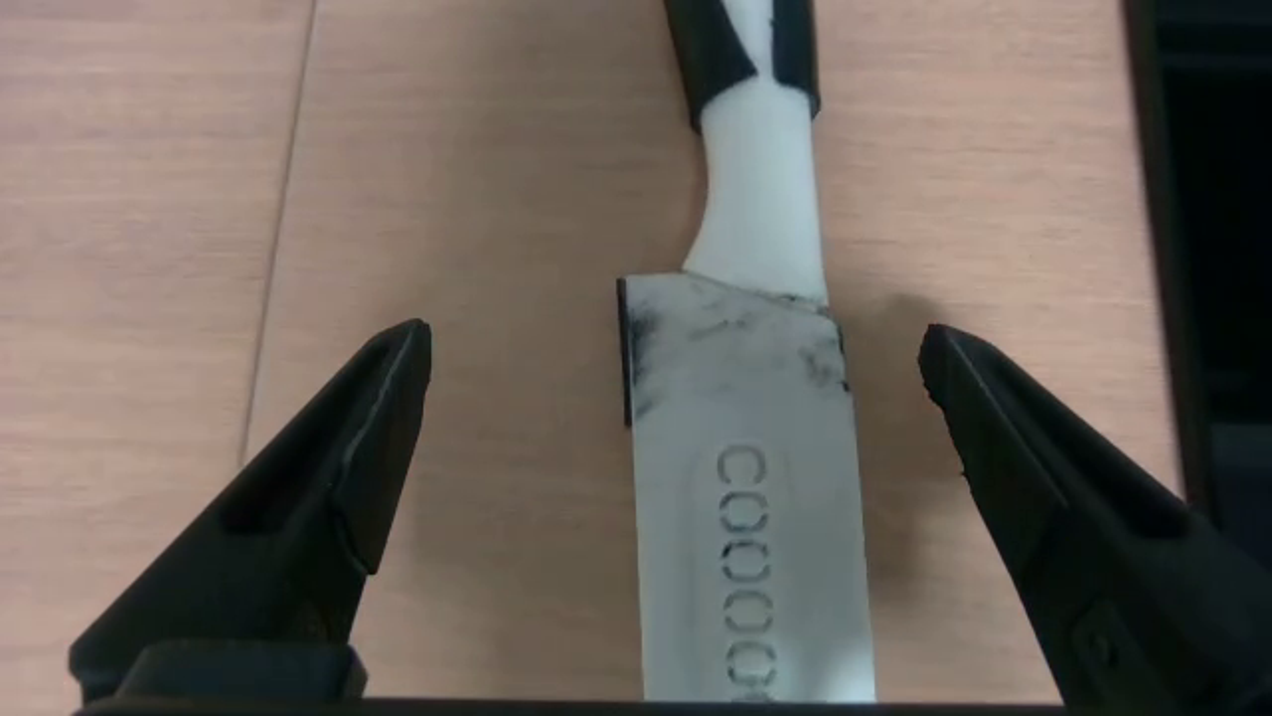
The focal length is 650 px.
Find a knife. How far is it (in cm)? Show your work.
Location: (736, 376)
Edge pixels: (624, 360), (840, 346)
Span in the image = √((840 - 624)² + (360 - 346)²) = 216 px
Actual span ≈ 4.0 cm
Distance = focal length × actual span / span in the image = 650 × 4.0 / 216 = 12.0 cm
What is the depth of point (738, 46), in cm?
12.9
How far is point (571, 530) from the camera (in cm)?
12.8
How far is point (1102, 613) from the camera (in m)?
0.08
